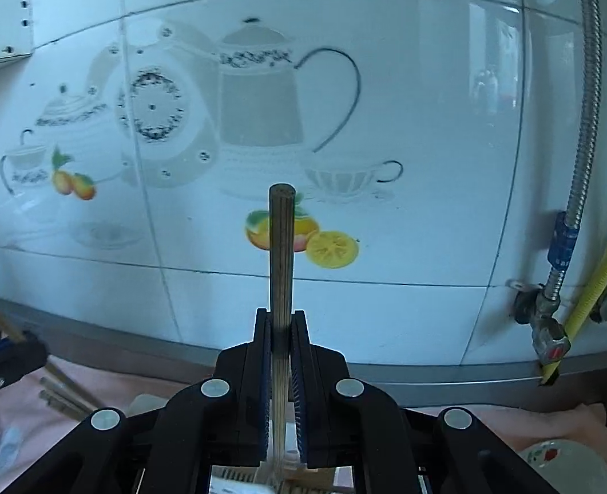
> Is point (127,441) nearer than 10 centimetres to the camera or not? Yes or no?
yes
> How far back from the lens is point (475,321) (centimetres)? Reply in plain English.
Looking through the camera, point (475,321) is about 32.8 centimetres away.
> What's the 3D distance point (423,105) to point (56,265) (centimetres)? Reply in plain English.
The straight-line distance between point (423,105) and point (56,265) is 45.1 centimetres.
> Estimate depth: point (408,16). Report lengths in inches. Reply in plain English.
The range from the camera to point (408,16) is 8.2 inches.
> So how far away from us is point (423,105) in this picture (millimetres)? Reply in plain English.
From where the picture was taken, point (423,105) is about 239 millimetres away.
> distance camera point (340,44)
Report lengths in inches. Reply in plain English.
Along the camera's viewing axis, point (340,44) is 8.9 inches out.
